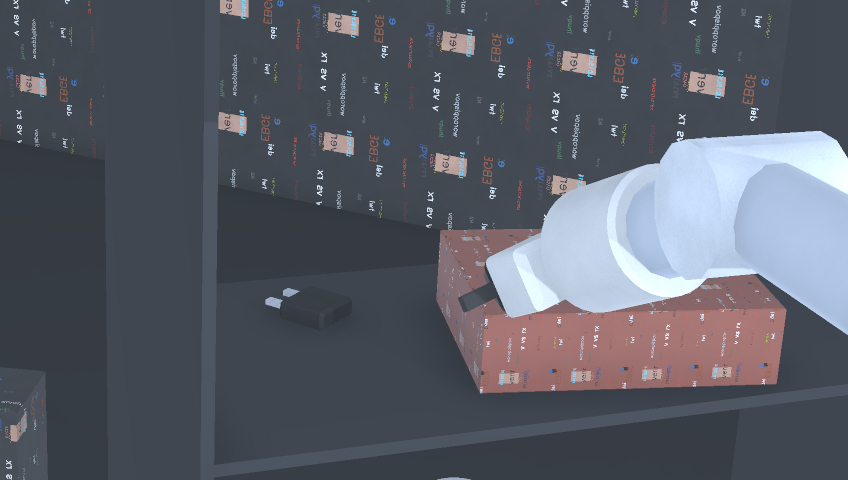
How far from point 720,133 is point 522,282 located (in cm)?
295.5

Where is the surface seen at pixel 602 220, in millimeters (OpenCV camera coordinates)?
(88, -10, 901)

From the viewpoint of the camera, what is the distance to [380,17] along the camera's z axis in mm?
4088

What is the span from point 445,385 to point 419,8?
9.409 feet

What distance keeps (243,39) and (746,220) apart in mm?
3531

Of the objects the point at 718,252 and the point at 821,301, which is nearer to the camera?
the point at 821,301

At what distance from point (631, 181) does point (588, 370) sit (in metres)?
0.355

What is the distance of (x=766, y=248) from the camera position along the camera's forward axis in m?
0.776

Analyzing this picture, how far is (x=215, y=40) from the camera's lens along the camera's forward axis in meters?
1.020

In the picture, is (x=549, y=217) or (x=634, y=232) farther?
(x=549, y=217)

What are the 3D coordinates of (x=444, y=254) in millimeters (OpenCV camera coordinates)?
(15, 11, 1343)

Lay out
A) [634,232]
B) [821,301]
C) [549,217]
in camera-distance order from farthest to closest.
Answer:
1. [549,217]
2. [634,232]
3. [821,301]

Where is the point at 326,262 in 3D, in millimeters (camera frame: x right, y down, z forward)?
(-213, 49, 3966)

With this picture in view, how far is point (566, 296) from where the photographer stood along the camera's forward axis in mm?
951

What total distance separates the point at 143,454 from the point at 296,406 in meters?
0.143

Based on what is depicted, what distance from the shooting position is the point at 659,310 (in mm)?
1233

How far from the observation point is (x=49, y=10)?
14.615ft

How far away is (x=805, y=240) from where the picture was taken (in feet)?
2.447

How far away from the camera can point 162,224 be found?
1.157 metres

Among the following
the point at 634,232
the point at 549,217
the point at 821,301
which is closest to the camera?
the point at 821,301

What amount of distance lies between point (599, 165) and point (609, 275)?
3.090m

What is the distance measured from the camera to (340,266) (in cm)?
394.8
